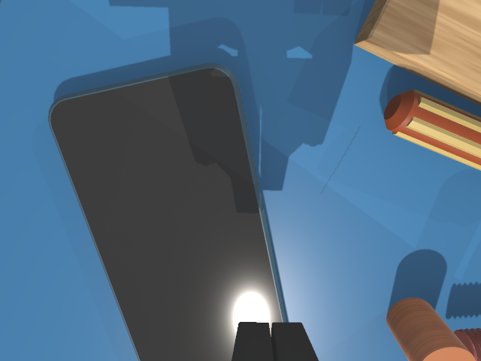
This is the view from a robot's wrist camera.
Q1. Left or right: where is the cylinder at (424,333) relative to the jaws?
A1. right

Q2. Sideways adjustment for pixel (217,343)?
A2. 1.9 centimetres left

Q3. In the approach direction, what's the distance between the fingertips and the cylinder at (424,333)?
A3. approximately 3.0 centimetres

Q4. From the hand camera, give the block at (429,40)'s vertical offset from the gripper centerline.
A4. 9.3 centimetres up

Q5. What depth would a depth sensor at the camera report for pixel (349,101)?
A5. approximately 12.4 centimetres

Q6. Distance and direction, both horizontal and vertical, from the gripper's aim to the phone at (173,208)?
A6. 3.6 centimetres left and 3.0 centimetres up

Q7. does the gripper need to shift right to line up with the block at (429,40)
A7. yes

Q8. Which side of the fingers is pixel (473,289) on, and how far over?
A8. 10.2 centimetres right

